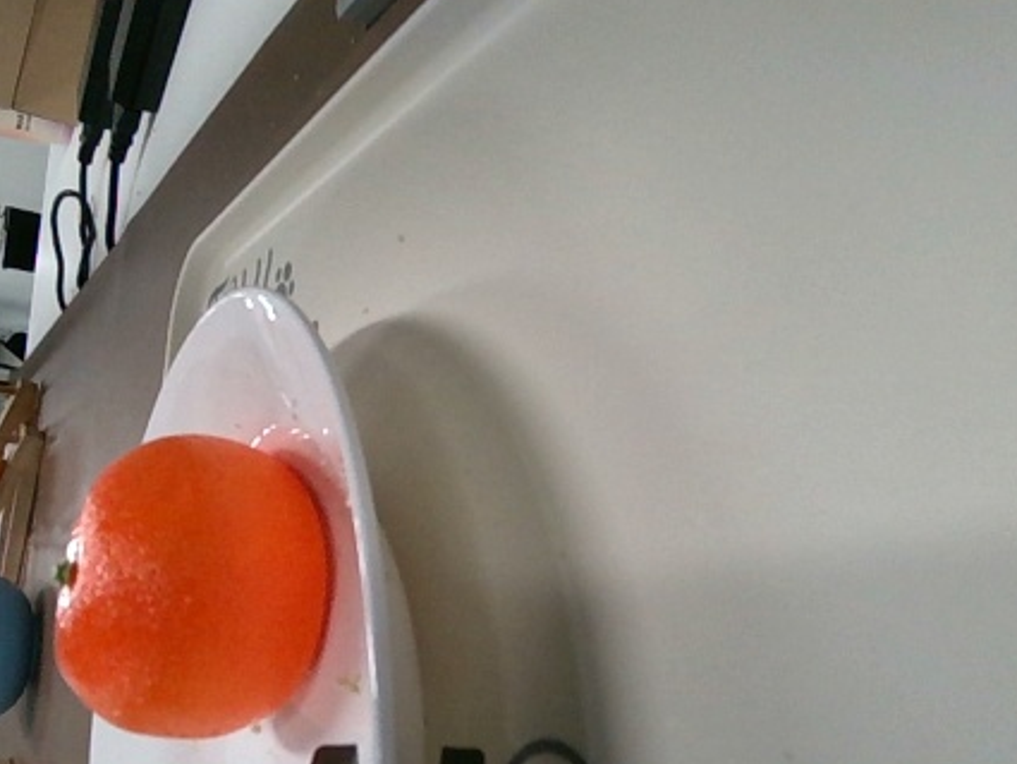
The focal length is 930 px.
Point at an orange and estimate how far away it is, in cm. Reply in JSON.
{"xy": [197, 573], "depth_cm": 19.8}
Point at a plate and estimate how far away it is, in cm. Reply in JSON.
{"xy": [250, 379], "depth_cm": 23.6}
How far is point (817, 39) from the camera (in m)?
0.12
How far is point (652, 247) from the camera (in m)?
0.15
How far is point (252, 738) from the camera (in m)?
0.25
